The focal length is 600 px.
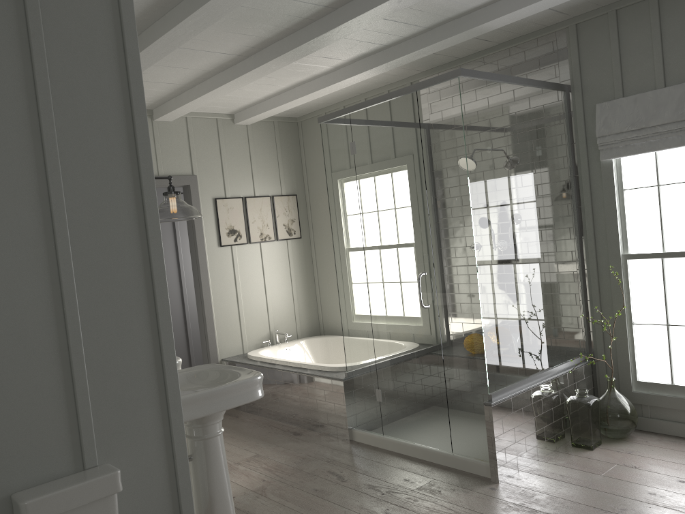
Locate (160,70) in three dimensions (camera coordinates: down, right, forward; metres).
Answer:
(-1.31, -1.27, 4.17)

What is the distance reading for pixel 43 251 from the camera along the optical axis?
1.98 metres

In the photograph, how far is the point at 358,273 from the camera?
421cm

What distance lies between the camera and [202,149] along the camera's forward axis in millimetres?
5570

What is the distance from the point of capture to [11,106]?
1939 millimetres

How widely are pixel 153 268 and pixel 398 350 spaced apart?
2.15 m

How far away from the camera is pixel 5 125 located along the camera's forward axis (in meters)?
1.92

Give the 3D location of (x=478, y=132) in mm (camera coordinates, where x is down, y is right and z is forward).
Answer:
(-719, 783, 3562)

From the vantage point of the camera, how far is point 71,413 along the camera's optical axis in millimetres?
2021

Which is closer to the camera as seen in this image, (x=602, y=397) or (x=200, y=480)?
(x=200, y=480)

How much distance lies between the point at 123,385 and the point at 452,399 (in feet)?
7.19

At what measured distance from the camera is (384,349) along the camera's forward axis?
4.10 m

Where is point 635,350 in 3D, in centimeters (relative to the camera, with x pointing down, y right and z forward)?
(62, 193, 412)

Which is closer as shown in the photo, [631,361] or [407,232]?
[407,232]

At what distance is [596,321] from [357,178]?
5.86 feet

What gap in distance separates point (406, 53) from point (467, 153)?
1124 millimetres

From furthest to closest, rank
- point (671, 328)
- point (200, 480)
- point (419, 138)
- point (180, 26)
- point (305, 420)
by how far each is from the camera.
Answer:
1. point (305, 420)
2. point (671, 328)
3. point (419, 138)
4. point (180, 26)
5. point (200, 480)

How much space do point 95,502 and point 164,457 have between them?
34 centimetres

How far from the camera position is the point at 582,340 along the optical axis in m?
4.29

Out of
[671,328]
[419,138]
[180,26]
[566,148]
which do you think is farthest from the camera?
[566,148]

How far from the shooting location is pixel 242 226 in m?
5.82

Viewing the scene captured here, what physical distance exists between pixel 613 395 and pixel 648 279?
0.78m

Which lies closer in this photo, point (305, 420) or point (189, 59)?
point (189, 59)
